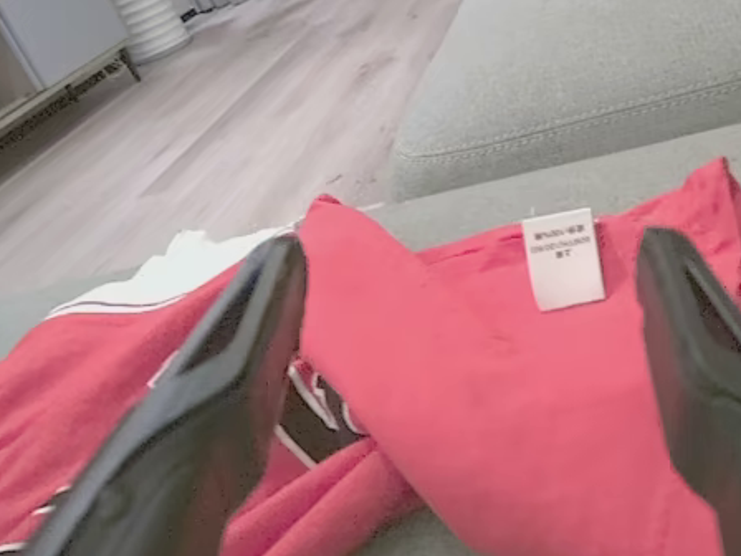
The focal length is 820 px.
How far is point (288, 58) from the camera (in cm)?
253.3
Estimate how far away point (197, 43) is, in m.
3.335
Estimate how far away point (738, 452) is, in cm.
7.4
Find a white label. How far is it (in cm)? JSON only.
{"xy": [558, 234], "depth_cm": 29.4}
